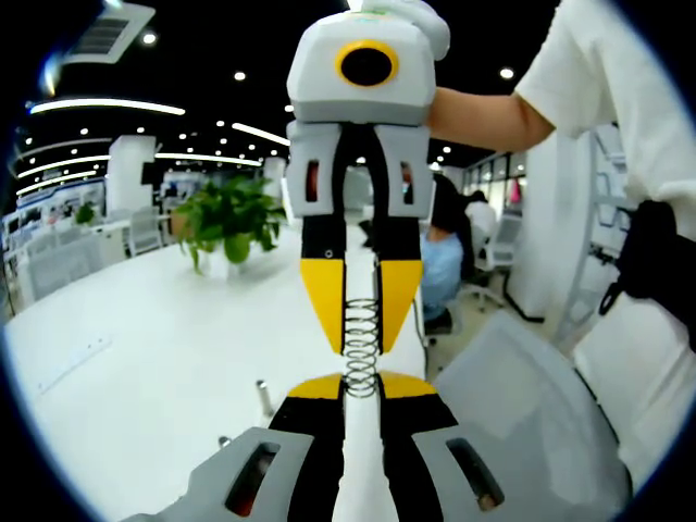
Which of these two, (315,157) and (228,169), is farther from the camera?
(228,169)

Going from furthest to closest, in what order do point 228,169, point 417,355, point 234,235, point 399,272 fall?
point 228,169, point 234,235, point 417,355, point 399,272

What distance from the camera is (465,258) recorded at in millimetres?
960

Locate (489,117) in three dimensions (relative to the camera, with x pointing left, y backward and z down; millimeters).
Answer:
(-153, -190, -169)

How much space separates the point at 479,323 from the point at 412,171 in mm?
2244

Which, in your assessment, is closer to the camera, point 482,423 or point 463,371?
point 482,423

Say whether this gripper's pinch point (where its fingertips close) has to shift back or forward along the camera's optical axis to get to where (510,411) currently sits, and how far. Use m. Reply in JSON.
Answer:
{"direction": "forward", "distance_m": 0.046}

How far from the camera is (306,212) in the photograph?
11.1 cm

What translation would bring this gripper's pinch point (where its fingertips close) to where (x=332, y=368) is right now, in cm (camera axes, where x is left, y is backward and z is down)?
(4.0, -21.8, 10.0)

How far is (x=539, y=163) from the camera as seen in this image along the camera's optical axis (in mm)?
1783

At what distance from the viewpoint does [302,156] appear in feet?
0.37

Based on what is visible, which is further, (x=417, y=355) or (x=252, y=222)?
(x=252, y=222)

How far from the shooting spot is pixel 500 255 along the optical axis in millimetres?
2002

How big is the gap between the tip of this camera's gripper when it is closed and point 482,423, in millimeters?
190

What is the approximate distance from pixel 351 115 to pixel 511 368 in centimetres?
27.6

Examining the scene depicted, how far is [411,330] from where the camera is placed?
0.46 meters

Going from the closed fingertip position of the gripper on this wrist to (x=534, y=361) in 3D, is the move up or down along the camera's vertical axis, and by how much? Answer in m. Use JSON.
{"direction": "down", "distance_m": 0.041}

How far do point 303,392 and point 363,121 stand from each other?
5.53 inches

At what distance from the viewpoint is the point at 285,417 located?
2.57 inches

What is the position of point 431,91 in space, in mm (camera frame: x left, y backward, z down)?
(-39, -91, -91)

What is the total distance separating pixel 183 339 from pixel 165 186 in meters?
5.98

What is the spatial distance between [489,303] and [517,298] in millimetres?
344

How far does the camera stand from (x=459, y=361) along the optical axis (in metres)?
0.28

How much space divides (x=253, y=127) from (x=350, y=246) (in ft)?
16.84

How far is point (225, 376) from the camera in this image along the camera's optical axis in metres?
0.28

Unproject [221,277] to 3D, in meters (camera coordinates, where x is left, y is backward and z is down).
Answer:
(0.408, -0.614, 0.036)

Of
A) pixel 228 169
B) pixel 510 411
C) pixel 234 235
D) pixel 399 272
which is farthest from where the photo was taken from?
pixel 228 169
